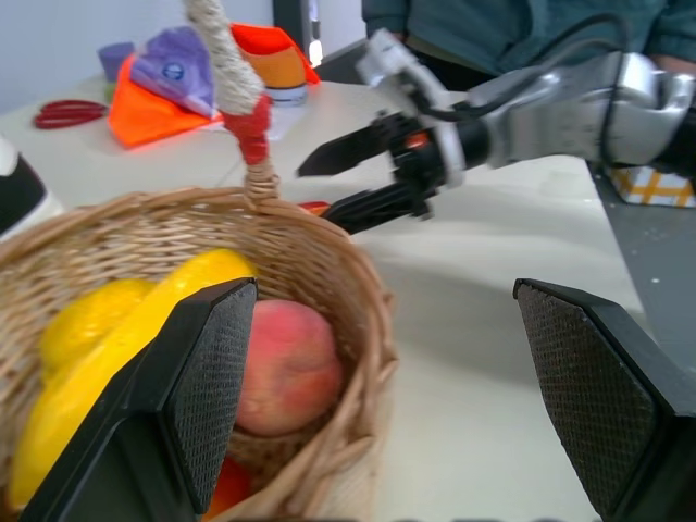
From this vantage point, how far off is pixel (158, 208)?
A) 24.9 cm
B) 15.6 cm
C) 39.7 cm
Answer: A) 24.9 cm
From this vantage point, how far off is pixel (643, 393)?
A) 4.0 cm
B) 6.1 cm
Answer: B) 6.1 cm
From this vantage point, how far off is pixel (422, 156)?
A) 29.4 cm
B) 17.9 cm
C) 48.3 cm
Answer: A) 29.4 cm
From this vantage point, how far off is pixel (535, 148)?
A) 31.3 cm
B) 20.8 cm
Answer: A) 31.3 cm
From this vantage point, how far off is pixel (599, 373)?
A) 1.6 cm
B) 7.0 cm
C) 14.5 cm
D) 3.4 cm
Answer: B) 7.0 cm
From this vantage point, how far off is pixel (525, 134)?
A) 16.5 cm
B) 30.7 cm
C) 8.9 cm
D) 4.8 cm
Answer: B) 30.7 cm
